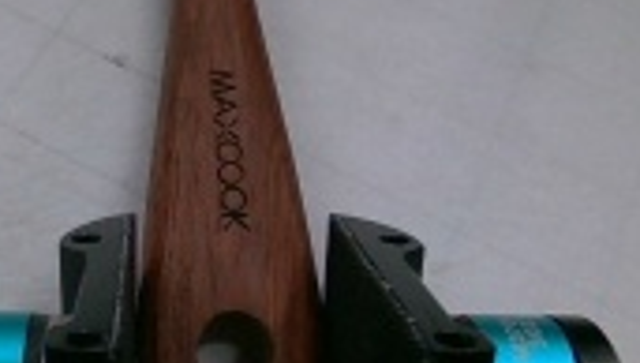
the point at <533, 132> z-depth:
146 mm
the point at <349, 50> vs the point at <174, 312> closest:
The point at <174, 312>
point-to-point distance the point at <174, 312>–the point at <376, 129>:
61 mm
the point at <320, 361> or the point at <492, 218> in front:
The point at <320, 361>
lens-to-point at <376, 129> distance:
139 mm
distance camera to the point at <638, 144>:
151 mm
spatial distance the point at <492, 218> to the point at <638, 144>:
33 mm
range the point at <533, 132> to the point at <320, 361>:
71 mm
